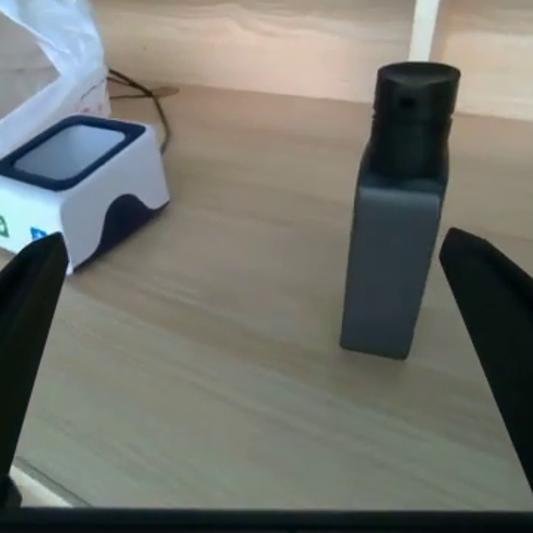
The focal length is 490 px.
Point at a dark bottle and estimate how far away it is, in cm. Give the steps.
Position in the image: (403, 172)
Opposite edges: (355, 199), (439, 215)
Span in pixels = √((439 − 355)² + (215 − 199)²) = 86 px
Physical span ≈ 3.3 cm
Depth = focal length × physical span ÷ span in pixels = 490 × 3.3 ÷ 86 = 18.8 cm
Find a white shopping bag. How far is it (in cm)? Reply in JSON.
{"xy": [21, 52], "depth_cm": 60.5}
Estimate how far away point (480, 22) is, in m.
0.441
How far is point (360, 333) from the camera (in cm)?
24.7
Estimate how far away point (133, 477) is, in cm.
22.1
